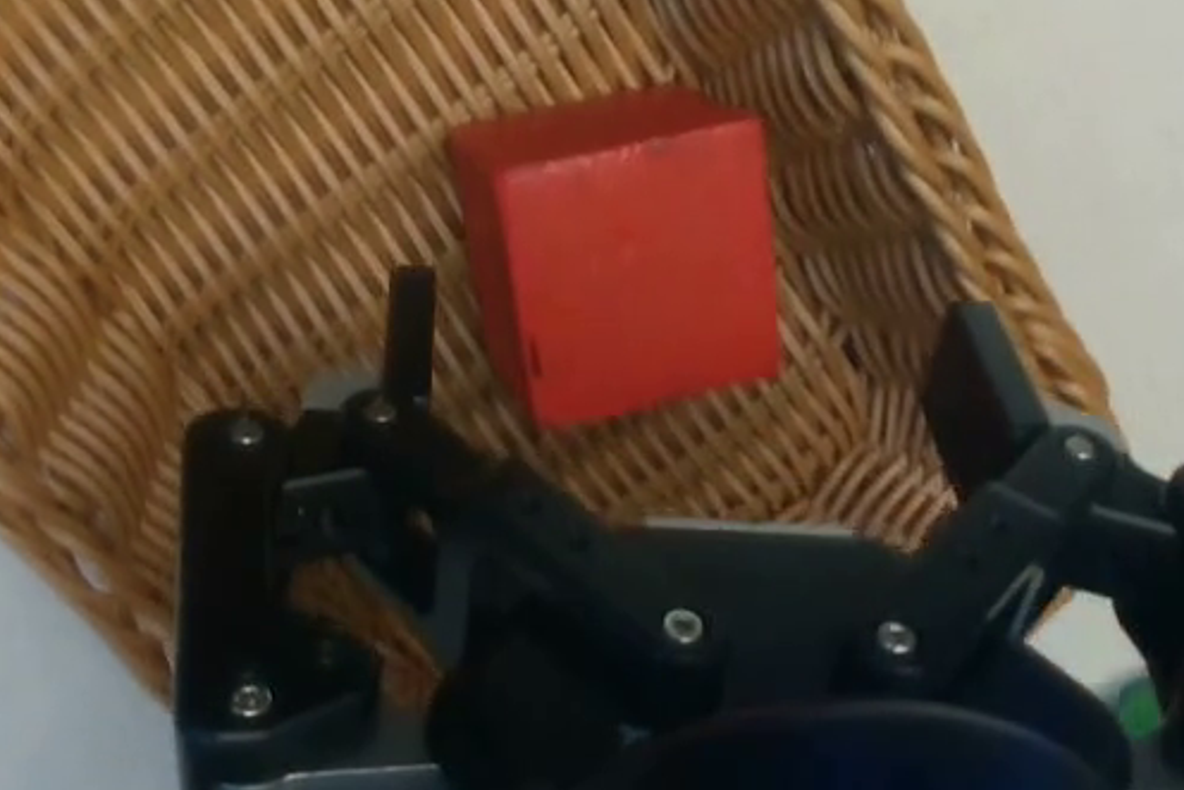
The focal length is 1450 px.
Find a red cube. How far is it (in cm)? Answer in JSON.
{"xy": [617, 211], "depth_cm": 25.7}
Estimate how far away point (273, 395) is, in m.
0.316
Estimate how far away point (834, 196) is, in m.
0.290
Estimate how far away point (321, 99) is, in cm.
29.1
